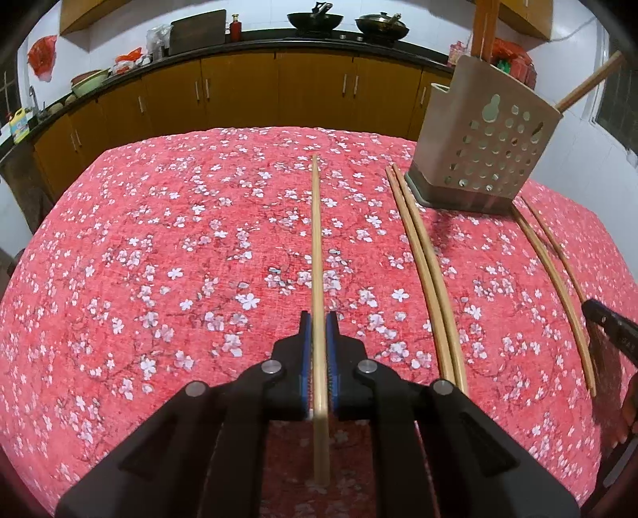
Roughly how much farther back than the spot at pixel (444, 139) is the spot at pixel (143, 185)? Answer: Roughly 46 millimeters
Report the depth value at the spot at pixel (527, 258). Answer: Roughly 180 millimeters
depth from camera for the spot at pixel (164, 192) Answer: Roughly 198 millimeters
